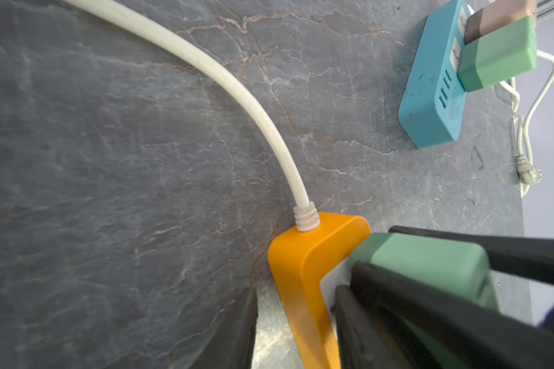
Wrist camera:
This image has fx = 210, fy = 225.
Align with the tan plug at (497, 15): left or right?
Answer:
right
What advance is still needed to bring the fingertips level with the tan plug at (497, 15) (centimeters)? Leave out the unit.
Answer:
17.2
